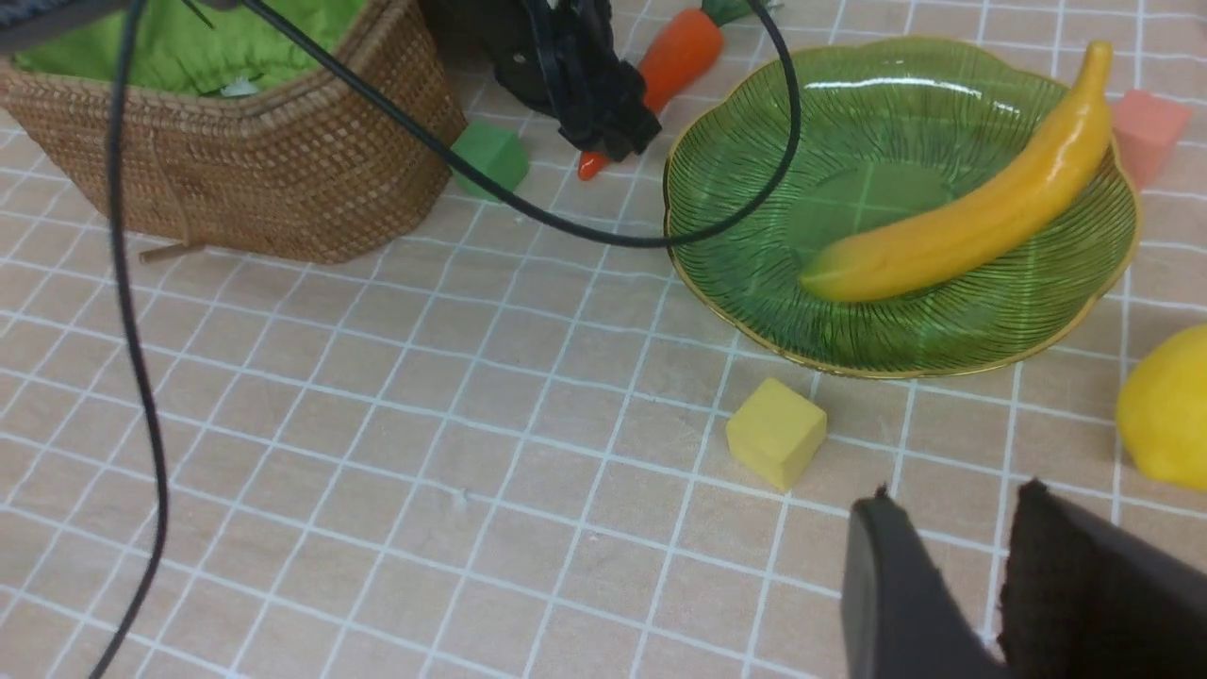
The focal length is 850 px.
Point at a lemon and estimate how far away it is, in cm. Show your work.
Pixel: (1168, 414)
Opposite edges: (1161, 344), (1161, 481)
Apparent size = 481 - 344 = 137 px
Real size ≈ 6.0 cm
Depth = focal length × real size / apparent size = 850 × 6.0 / 137 = 37.2 cm
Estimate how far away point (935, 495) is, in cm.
41.2
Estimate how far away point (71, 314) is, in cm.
60.5
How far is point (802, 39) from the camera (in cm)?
60.8
